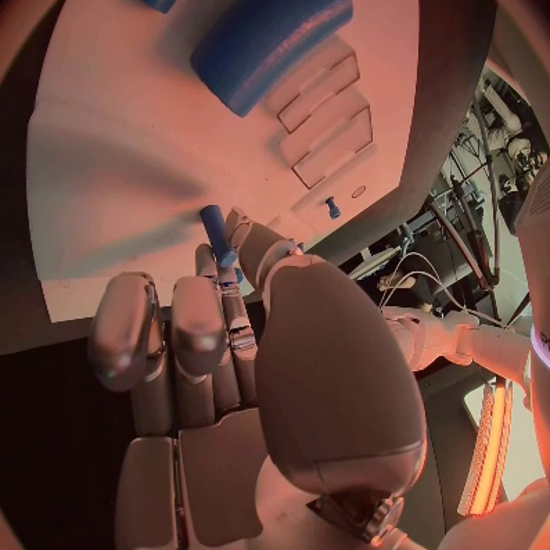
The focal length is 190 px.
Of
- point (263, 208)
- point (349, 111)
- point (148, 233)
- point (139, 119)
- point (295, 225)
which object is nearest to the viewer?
point (139, 119)

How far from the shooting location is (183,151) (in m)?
0.10

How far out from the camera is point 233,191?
14.9 cm

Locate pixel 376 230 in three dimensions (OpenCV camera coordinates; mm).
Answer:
(297, -109, 500)

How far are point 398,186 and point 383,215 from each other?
4.99 inches

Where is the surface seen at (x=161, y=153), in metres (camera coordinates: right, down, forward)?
(-0.066, -0.059, 0.090)

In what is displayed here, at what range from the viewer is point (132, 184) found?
0.302 feet

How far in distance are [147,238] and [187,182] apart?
0.189ft

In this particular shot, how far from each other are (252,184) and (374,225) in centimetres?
40.0

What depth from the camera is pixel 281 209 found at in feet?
0.68

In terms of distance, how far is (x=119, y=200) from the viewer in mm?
93

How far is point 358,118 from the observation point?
0.11 m

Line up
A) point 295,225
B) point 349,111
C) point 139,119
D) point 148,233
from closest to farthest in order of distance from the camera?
point 139,119
point 349,111
point 148,233
point 295,225

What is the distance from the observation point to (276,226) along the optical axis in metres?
0.23

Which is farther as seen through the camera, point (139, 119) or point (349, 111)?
point (349, 111)

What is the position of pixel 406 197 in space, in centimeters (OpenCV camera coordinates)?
(31.0, -15.3, 36.6)

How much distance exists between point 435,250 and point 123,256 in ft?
5.67

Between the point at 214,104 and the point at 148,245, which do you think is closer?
the point at 214,104

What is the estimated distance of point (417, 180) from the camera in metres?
0.30

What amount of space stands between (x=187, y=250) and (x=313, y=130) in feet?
0.49

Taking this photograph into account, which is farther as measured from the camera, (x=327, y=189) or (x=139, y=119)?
(x=327, y=189)

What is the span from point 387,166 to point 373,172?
29 millimetres

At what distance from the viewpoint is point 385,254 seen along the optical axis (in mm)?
1411
